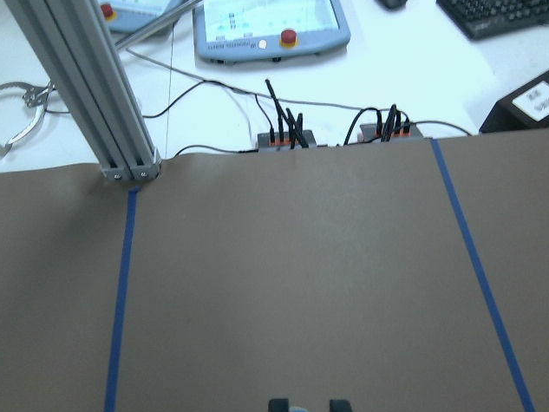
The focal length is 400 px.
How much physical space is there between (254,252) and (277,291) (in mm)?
53

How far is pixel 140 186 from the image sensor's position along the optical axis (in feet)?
1.670

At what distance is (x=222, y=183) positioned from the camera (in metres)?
0.515

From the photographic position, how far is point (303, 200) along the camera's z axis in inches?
19.77

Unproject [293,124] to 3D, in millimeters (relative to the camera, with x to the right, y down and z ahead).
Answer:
(28, -121, 592)

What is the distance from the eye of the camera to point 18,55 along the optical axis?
806 mm

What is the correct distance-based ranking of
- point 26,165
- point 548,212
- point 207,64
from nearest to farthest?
point 548,212 < point 26,165 < point 207,64

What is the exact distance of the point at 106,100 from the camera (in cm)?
40.3

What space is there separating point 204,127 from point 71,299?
37.6cm

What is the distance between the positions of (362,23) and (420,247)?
58.5 centimetres

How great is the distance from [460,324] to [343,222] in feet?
0.549

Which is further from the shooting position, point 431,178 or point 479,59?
point 479,59

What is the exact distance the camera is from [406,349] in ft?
1.339

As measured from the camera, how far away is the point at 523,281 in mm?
446

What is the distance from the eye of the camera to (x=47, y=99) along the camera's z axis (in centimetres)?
72.6

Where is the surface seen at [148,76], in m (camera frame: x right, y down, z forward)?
(-0.244, -0.251, 0.775)

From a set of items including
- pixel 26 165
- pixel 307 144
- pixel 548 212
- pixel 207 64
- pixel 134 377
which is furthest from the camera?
pixel 207 64

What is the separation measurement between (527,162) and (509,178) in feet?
0.135

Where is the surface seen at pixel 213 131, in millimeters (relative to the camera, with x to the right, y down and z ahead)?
(-107, -131, 704)

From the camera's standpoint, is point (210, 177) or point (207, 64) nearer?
point (210, 177)

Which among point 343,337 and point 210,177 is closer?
point 343,337

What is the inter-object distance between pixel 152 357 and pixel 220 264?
4.71 inches

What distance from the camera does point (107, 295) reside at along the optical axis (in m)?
0.439
